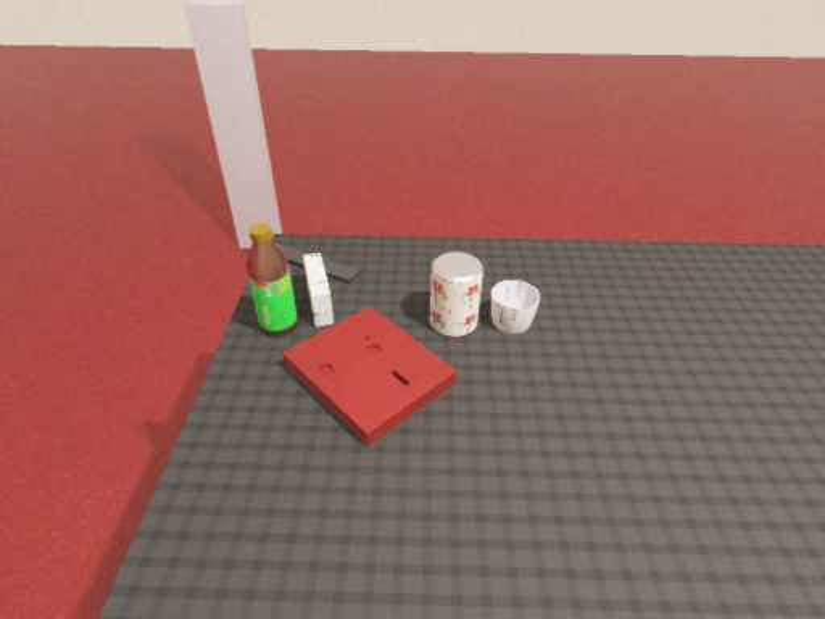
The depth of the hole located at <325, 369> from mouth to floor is 0.5 cm.
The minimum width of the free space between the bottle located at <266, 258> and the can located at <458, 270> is 20.6 cm.
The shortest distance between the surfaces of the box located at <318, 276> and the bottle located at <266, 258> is 2.6 cm.
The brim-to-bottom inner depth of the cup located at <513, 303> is 4.8 cm.
